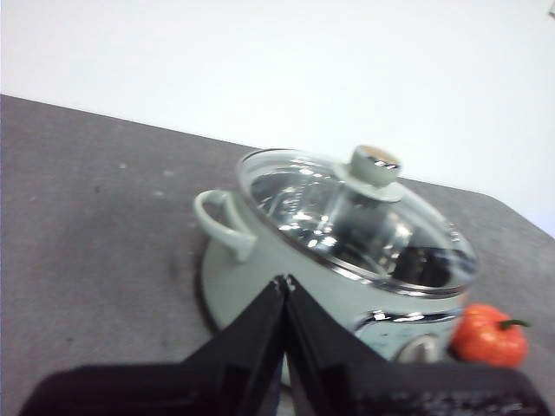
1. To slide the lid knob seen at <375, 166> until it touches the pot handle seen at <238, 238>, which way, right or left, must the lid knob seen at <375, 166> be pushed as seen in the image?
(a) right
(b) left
(b)
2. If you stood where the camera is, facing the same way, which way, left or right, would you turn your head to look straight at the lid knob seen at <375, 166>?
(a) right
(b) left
(a)
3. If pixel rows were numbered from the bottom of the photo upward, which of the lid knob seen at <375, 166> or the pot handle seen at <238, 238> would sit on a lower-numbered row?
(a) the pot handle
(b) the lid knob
(a)
